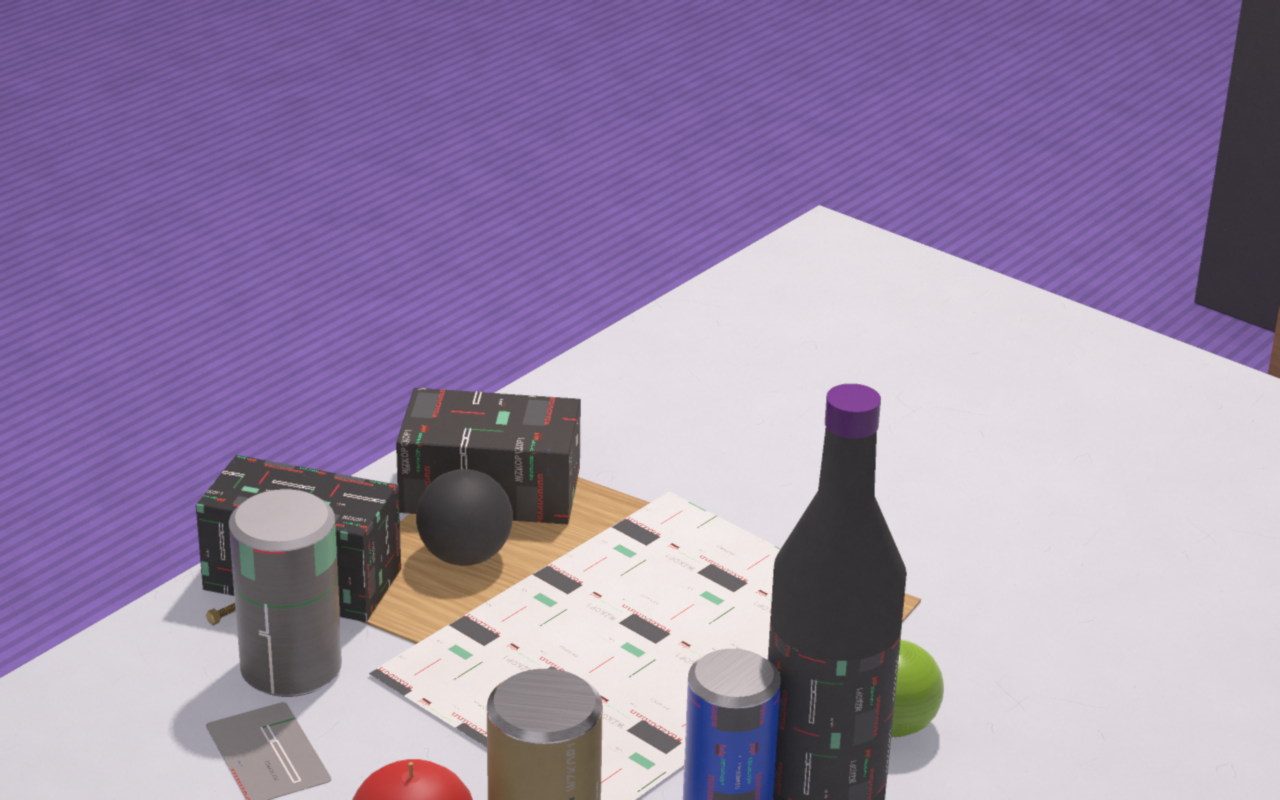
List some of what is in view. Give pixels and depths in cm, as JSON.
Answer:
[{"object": "ball", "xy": [464, 517], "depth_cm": 168.8}, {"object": "bolt", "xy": [219, 614], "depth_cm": 166.7}]

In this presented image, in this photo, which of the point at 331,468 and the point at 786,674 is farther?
the point at 331,468

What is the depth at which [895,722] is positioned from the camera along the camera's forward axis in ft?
5.105

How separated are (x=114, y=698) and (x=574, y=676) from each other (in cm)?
34.5

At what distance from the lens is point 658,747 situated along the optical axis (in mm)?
1567

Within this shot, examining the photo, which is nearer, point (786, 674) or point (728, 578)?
point (786, 674)

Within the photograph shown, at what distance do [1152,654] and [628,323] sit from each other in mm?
557

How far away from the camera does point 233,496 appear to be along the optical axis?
1669 millimetres

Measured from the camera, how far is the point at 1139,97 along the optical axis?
13.633 ft

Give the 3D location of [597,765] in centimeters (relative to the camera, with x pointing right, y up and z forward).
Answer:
(-2.4, -20.9, 142.4)

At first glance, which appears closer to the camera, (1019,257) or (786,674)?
(786,674)

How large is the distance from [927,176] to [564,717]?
258.5 centimetres

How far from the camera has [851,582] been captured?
1385 mm

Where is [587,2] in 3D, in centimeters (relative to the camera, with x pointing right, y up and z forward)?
(-9.4, 71.0, 445.0)

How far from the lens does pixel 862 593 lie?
4.550 ft

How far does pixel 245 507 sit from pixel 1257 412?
81.4 cm

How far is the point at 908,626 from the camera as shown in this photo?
66.37 inches

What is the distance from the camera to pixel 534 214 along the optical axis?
3744 mm
